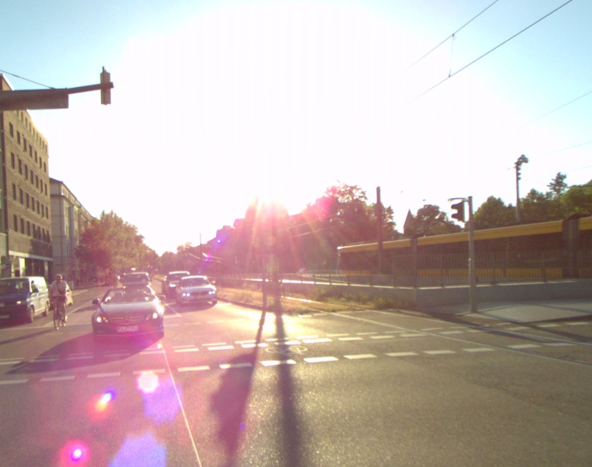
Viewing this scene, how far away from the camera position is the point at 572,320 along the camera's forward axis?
12421 mm

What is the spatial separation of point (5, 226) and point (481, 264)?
3812 cm

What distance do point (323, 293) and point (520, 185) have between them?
128ft

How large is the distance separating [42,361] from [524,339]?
33.3ft

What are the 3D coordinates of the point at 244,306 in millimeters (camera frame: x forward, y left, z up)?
(19080, 2394, -3184)

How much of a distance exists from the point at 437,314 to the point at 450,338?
13.8 ft

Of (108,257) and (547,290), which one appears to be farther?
(108,257)

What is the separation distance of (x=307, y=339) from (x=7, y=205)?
3812 cm

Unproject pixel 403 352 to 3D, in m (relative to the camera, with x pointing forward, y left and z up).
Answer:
(8.90, -1.88, -2.28)

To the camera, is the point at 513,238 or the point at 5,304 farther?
the point at 513,238

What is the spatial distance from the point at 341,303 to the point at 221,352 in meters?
10.7

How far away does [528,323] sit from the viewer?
12369 millimetres

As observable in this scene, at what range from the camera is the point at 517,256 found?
58.9 ft

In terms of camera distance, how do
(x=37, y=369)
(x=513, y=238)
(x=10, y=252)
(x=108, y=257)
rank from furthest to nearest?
(x=108, y=257), (x=10, y=252), (x=513, y=238), (x=37, y=369)

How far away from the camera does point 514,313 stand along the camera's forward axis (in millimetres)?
14145

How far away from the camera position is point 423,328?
12375 mm

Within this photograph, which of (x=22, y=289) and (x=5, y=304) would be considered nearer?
(x=5, y=304)

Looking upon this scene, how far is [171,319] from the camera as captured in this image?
15.9m

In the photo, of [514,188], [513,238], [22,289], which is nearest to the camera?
[22,289]

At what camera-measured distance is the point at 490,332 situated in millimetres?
11460

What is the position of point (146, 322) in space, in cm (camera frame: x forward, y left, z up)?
(1015, 367, -214)

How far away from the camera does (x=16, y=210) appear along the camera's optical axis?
3981 cm

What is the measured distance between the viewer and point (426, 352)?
9101 mm
